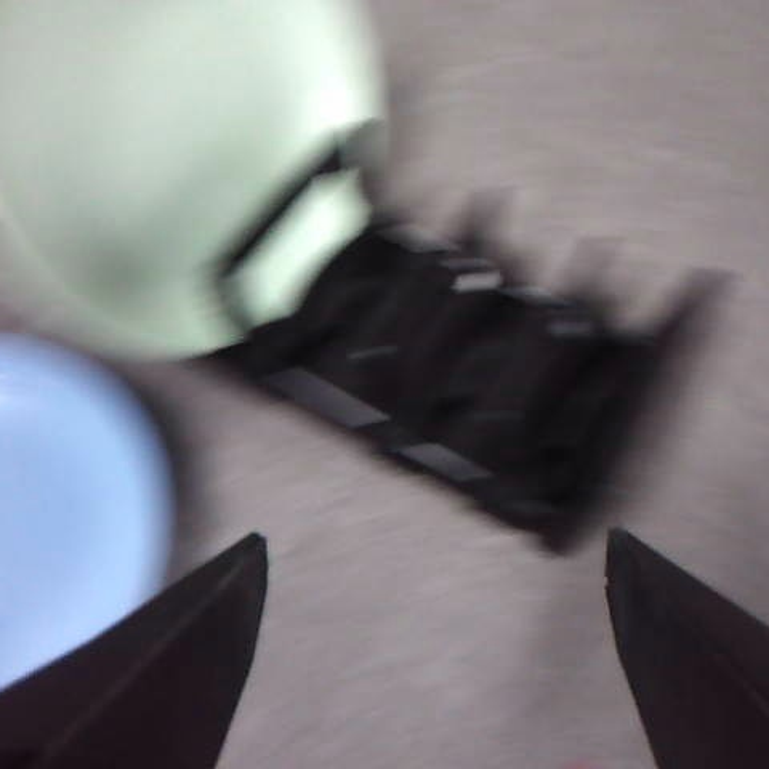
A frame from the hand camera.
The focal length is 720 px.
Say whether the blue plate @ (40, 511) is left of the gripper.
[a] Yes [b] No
a
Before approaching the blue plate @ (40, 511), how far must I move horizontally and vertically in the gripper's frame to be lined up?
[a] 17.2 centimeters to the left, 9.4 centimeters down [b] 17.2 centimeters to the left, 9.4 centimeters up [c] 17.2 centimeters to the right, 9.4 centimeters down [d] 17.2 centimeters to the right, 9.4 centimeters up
a
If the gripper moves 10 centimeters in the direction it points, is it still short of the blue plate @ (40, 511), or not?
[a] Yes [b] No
a
